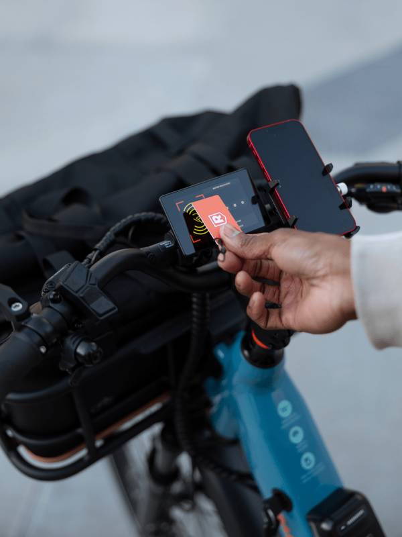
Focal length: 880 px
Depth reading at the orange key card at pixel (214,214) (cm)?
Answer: 95.5
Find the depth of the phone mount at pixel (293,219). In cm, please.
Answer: 96.6
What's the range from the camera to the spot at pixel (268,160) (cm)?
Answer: 102.1
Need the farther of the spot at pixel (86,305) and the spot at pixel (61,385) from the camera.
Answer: spot at pixel (61,385)
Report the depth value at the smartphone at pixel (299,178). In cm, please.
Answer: 101.2
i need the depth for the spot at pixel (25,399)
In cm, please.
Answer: 103.5
